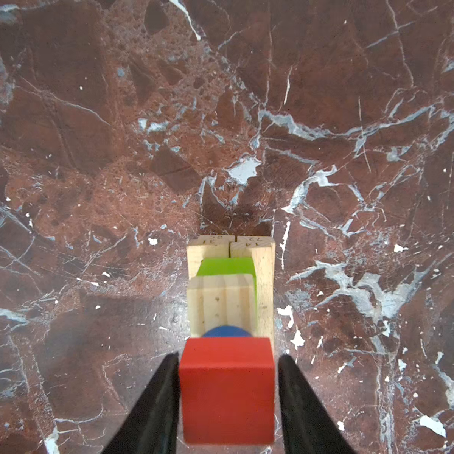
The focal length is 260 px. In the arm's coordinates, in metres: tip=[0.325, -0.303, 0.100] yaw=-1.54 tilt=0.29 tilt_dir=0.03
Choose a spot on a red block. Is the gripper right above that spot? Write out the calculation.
Red block: pixel (227, 366)
Going straight down, the gripper lands at: (229, 373)
Offset right in the picture ≈ -0.001 m
Offset up in the picture ≈ 0.012 m
Picture right, in the arm's axes = (cos(yaw), sin(yaw)) = (cos(-1.54), sin(-1.54)) = (0.031, -1.000)
Picture up, in the arm's axes = (-sin(yaw), cos(yaw)) = (1.000, 0.031)
Move = offset right * picture right + offset up * picture up = -0.001 * (0.031, -1.000) + 0.012 * (1.000, 0.031) = (0.012, 0.001) m
Target = tip + move = (0.325, -0.303) + (0.012, 0.001) = (0.337, -0.302) m
Length of the move = sqrt(0.012^2 + 0.001^2) = 0.012 m
Lined up (within 0.02 m)? 0.012 < 0.02, so yes
